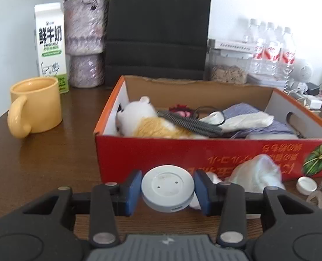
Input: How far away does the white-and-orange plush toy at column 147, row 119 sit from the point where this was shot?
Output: Somewhere near 10.8 inches.
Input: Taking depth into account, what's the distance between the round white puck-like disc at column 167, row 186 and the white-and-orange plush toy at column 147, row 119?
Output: My estimate is 5.8 inches.
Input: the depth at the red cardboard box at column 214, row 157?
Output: 8.9 inches or so.
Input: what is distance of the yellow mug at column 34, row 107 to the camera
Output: 12.5 inches from the camera.
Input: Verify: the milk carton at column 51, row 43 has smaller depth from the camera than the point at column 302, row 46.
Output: Yes
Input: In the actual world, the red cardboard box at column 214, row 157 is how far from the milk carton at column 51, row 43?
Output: Around 18.0 inches.
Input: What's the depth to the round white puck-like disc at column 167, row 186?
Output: Estimated at 5.4 inches.
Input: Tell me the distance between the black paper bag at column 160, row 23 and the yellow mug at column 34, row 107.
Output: The distance is about 13.8 inches.
